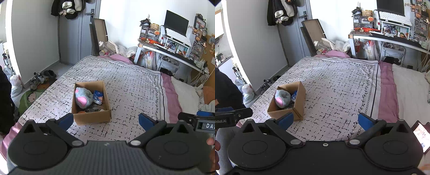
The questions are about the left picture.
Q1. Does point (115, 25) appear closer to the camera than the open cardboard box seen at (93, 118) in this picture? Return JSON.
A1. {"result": false}

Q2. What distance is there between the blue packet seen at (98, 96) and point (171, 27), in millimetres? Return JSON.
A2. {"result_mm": 1310}

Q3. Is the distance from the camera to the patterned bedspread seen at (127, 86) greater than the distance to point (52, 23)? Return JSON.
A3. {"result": false}

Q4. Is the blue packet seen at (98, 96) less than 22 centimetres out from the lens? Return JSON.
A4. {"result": false}

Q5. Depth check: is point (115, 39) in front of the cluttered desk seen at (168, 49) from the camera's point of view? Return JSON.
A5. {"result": false}

